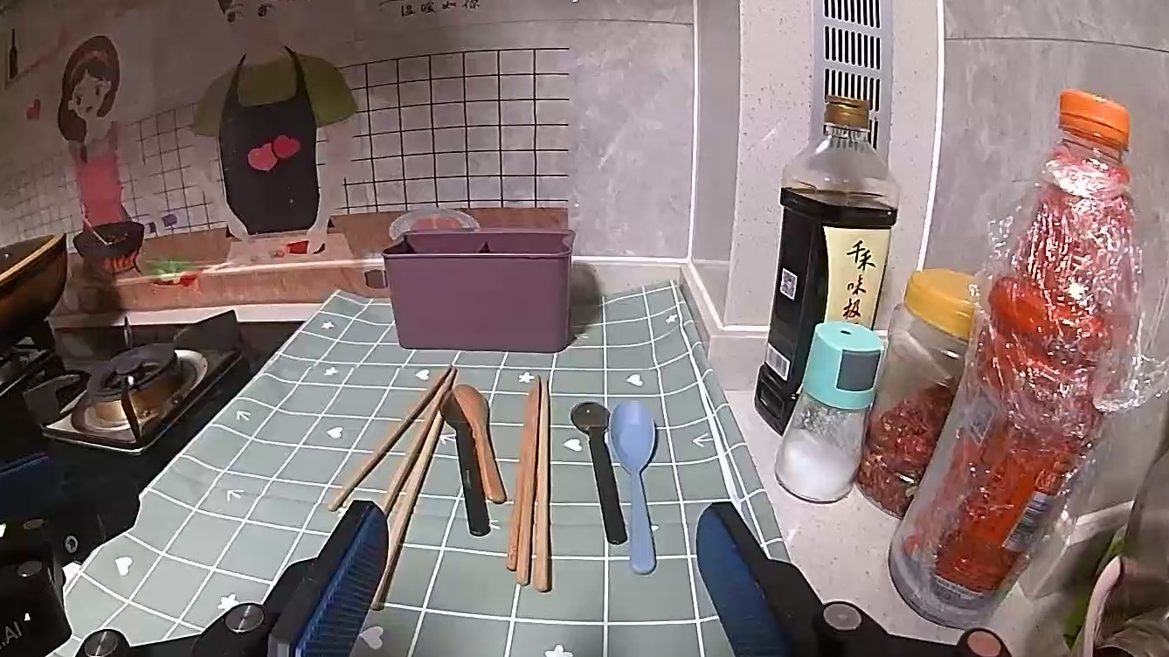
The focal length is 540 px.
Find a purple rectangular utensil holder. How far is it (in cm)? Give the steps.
Location: (459, 288)
Edge pixels: (389, 287), (569, 291)
Size in pixels = sqrt((569 - 389)**2 + (291 - 287)**2) = 180 px
Actual size ~ 18.2 cm
Depth = focal length * actual size / size in pixels = 540 * 18.2 / 180 = 54.6 cm
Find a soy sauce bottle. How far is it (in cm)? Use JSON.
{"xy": [838, 190], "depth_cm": 31.9}
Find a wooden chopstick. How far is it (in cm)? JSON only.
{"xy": [371, 461], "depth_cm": 38.5}
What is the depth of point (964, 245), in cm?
34.5
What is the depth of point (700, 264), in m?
0.572
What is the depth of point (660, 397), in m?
0.462
